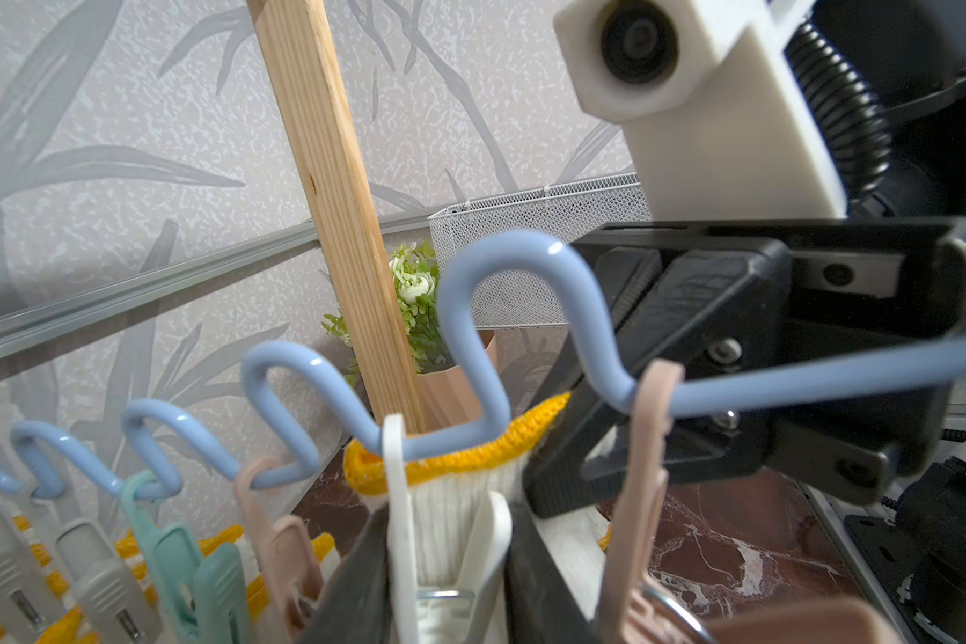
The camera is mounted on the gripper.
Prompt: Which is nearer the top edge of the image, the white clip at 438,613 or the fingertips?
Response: The fingertips are nearer the top of the image than the white clip at 438,613.

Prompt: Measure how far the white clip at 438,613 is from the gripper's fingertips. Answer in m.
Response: Close to 0.018m.

